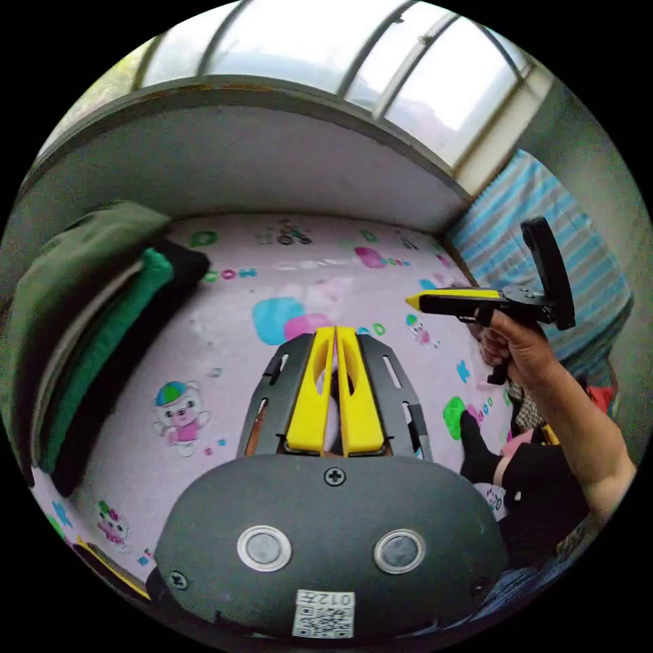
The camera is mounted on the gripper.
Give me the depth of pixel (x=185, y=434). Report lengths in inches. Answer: 10.4 in
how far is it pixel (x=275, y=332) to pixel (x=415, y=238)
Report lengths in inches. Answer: 42.4 in
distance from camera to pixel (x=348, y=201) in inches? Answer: 29.4 in
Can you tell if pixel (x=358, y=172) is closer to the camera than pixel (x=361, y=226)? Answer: Yes
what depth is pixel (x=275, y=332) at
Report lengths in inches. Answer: 16.9 in
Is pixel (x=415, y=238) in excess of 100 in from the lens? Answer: No
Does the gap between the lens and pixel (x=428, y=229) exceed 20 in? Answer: Yes
